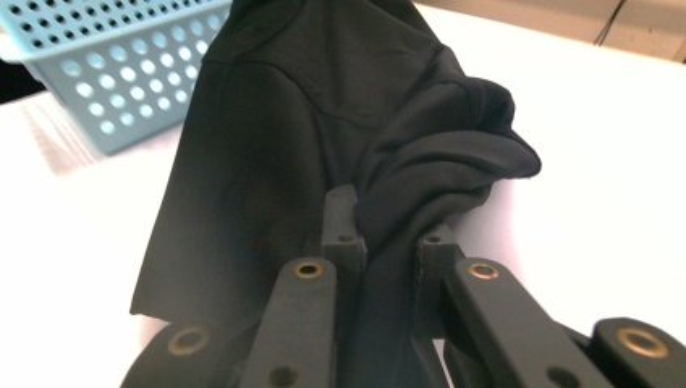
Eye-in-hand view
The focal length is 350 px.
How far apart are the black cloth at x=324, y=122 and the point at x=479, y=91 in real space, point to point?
roughly 7.4 centimeters
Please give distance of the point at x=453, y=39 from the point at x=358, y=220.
roughly 36.5 centimeters
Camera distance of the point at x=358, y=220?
roughly 9.3 centimeters
